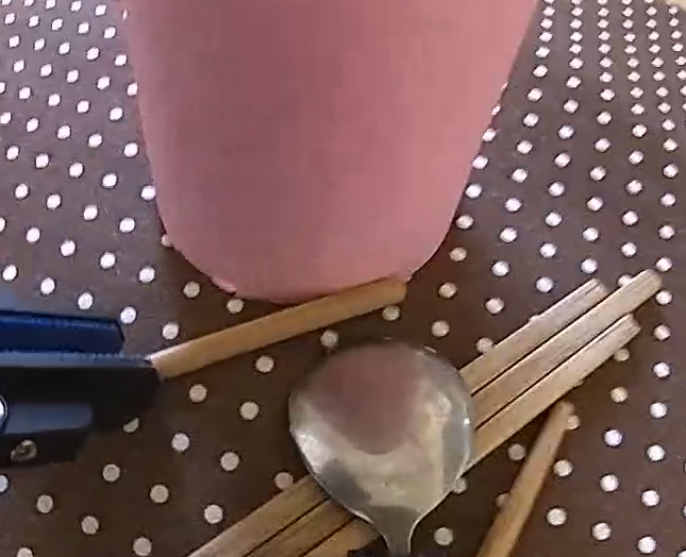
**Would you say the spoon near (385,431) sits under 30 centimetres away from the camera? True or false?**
true

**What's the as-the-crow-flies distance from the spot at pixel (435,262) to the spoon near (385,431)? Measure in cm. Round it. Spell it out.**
five centimetres

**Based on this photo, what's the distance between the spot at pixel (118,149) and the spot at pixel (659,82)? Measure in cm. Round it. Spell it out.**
nineteen centimetres

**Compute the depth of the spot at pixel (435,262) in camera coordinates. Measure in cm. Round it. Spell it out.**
sixteen centimetres

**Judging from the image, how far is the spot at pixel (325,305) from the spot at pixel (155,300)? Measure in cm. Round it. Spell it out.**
four centimetres

